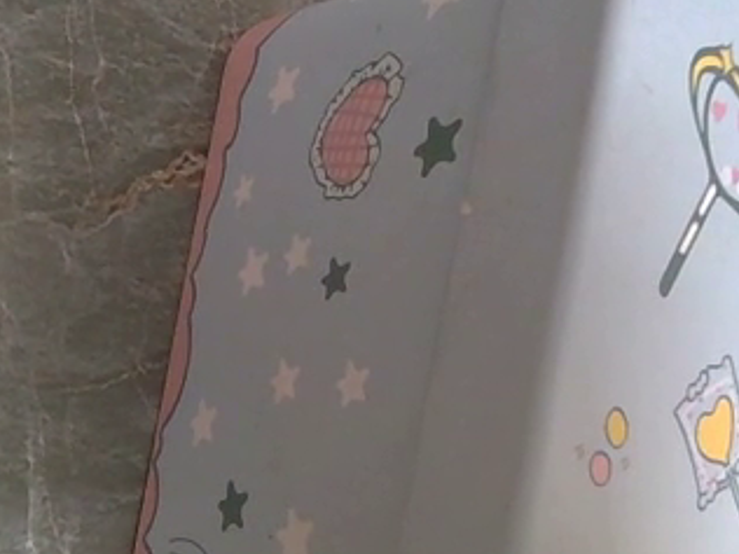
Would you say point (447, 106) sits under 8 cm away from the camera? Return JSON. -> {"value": false}
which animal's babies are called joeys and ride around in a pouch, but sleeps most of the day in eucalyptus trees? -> the koala
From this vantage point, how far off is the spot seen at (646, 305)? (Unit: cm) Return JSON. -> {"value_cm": 9.2}
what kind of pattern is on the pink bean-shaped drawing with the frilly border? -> it has a checked pattern of crossing lines.
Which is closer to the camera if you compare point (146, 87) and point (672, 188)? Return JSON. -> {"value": "point (672, 188)"}
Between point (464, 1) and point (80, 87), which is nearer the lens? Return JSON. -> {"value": "point (464, 1)"}
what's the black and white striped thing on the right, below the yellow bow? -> it looks like the handle of a drawn hand mirror or magnifying glass.
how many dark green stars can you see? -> three
